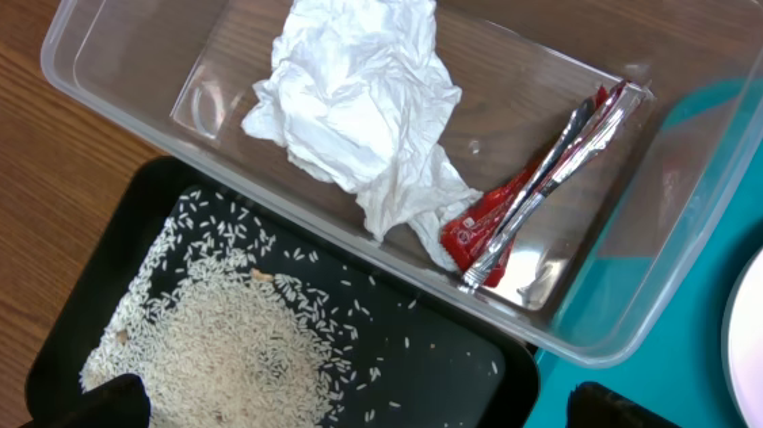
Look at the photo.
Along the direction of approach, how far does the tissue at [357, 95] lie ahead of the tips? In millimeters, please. 210 millimeters
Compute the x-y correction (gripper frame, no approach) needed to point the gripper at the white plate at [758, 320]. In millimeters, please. right: 224 millimeters / down: 73 millimeters
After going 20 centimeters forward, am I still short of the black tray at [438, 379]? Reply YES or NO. NO
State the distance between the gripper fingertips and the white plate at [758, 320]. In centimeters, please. 26.9 centimeters
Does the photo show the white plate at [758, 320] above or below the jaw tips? above
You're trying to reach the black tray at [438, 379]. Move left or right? right
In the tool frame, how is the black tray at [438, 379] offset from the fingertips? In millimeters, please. right: 50 millimeters / down: 128 millimeters / forward: 143 millimeters
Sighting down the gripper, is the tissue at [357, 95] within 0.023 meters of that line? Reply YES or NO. NO
